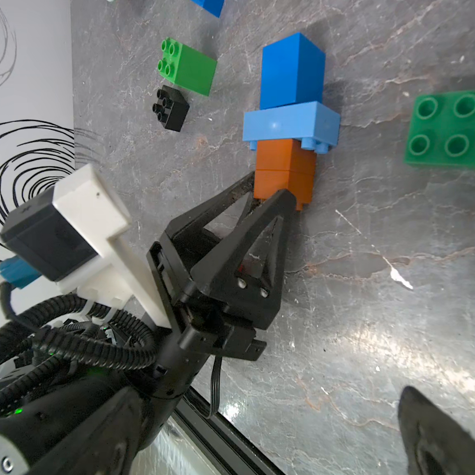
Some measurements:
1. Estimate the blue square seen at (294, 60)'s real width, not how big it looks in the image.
Looks like 4.3cm.
